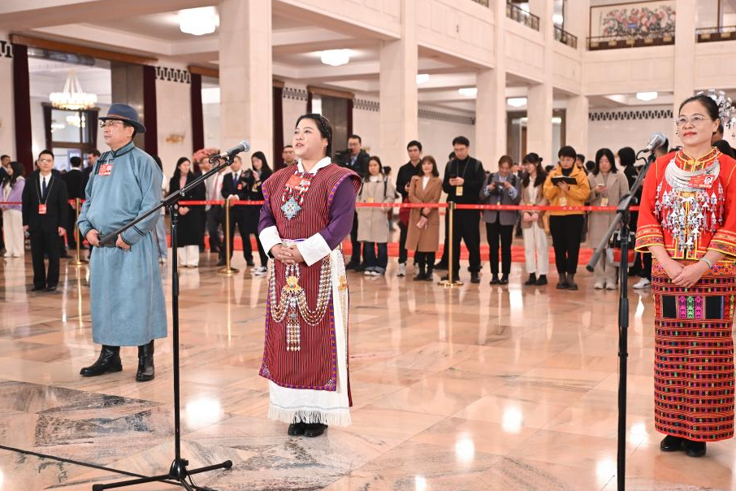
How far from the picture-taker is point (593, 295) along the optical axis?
8.68m

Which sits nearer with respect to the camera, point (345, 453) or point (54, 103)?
point (345, 453)

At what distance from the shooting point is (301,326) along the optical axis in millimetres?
3831

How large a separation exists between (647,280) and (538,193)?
156cm

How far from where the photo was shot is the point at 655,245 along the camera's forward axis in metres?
3.64

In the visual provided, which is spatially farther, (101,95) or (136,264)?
(101,95)

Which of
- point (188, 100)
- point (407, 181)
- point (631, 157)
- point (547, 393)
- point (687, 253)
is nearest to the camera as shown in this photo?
point (687, 253)

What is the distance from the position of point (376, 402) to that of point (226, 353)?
169cm

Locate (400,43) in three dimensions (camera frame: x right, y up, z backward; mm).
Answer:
(612, 3840, -15985)

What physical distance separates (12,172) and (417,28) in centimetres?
790

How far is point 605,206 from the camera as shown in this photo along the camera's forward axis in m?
8.87

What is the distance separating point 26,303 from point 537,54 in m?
16.7

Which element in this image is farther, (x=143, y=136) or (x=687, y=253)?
(x=143, y=136)

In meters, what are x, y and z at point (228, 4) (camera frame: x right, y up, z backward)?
(-2.00, 3.45, -12.10)

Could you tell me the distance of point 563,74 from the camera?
77.1ft

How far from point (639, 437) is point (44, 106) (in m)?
21.0

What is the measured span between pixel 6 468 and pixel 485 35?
56.6 feet

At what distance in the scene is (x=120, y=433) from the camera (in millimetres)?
4051

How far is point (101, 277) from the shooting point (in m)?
5.07

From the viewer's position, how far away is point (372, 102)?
26.3 metres

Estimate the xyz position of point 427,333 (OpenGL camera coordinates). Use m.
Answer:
(0.47, -0.69, -6.58)

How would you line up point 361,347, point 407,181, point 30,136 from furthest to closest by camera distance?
point 30,136 → point 407,181 → point 361,347

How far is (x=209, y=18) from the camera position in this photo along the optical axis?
593 inches
